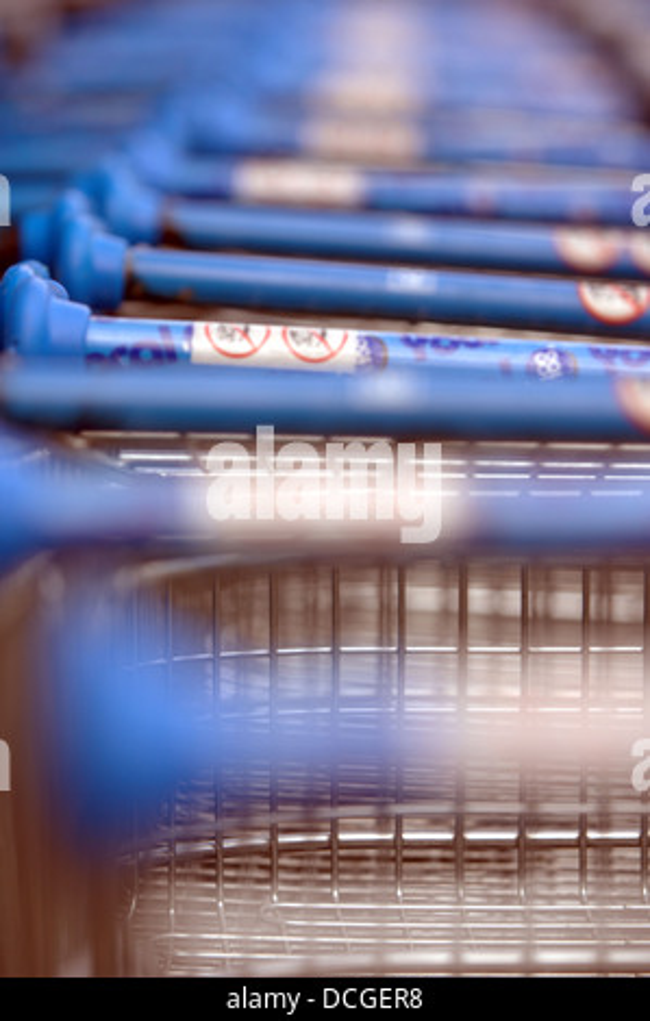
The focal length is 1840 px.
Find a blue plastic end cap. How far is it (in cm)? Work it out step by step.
Position in the image: (92, 263)
Endpoints: (77, 218), (107, 309)
Apparent size = √((107 − 77)² + (309 − 218)²) = 96 px
Real size ≈ 6.5 cm
Depth = focal length × real size ÷ apparent size = 1840 × 6.5 ÷ 96 = 124.6 cm
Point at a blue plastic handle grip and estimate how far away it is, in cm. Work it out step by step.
Position in the image: (401, 190)
Endpoints: (83, 177), (631, 207)
Apparent size = √((631 − 83)² + (207 − 177)²) = 549 px
Real size ≈ 45.7 cm
Depth = focal length × real size ÷ apparent size = 1840 × 45.7 ÷ 549 = 153.2 cm
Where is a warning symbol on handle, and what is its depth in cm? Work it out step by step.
Position in the image: (588, 248)
Endpoints: (555, 242), (620, 253)
Apparent size = √((620 − 555)² + (253 − 242)²) = 66 px
Real size ≈ 4.9 cm
Depth = focal length × real size ÷ apparent size = 1840 × 4.9 ÷ 66 = 136.6 cm
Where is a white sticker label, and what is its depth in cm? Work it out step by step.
Position in the image: (279, 346)
Endpoints: (192, 342), (370, 353)
Apparent size = √((370 − 192)² + (353 − 342)²) = 178 px
Real size ≈ 10.6 cm
Depth = focal length × real size ÷ apparent size = 1840 × 10.6 ÷ 178 = 109.6 cm
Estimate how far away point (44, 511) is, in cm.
84.7
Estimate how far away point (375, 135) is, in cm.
183.7
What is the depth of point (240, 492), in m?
0.866
